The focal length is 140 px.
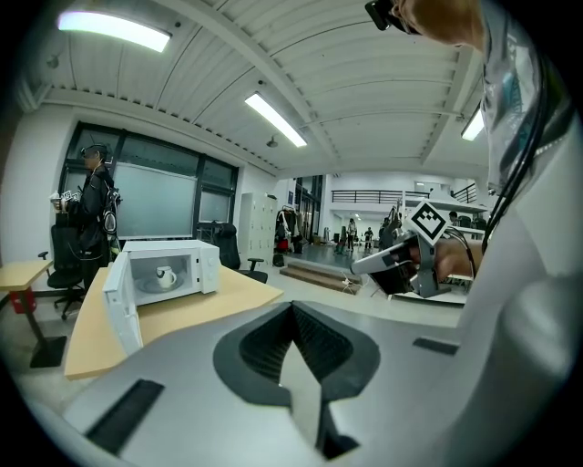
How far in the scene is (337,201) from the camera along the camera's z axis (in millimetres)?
5817

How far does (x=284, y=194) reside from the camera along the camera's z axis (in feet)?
15.73

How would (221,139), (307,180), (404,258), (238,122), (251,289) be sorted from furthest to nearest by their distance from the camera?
1. (307,180)
2. (221,139)
3. (238,122)
4. (251,289)
5. (404,258)

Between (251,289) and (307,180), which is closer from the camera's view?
(251,289)

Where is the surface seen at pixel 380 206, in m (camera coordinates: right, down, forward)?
(3.528, -1.151, 4.951)

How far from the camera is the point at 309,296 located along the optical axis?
241.2 cm

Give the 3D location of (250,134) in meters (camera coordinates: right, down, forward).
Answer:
(-0.878, -2.063, 2.385)

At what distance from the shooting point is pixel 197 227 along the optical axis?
2692mm

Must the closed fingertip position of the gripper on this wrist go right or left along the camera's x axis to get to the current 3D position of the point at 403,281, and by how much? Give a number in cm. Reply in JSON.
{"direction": "right", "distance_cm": 19.6}

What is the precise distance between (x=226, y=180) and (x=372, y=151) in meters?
3.64

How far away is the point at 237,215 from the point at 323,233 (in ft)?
12.60

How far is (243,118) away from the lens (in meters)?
1.88

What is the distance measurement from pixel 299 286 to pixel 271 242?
1513mm

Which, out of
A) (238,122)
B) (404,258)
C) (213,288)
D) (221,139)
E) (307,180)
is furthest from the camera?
(307,180)

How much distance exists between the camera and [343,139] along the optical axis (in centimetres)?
232.7

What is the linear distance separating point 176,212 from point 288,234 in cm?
308.3

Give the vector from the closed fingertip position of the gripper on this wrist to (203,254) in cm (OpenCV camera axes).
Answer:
(-46.8, 4.9, 52.3)

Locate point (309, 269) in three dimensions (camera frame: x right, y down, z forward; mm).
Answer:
(413, 871, 3390)

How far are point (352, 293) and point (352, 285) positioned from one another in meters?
0.21

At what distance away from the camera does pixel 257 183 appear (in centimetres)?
366.9

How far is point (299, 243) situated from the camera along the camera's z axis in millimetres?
4793

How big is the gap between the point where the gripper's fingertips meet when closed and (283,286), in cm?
280.4

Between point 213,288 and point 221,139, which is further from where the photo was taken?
point 221,139

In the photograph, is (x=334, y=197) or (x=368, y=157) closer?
(x=368, y=157)

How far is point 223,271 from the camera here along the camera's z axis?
3.430 ft

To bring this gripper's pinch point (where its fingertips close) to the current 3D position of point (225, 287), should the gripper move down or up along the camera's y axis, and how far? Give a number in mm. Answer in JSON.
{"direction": "down", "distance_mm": 276}

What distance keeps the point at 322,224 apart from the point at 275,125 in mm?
4695
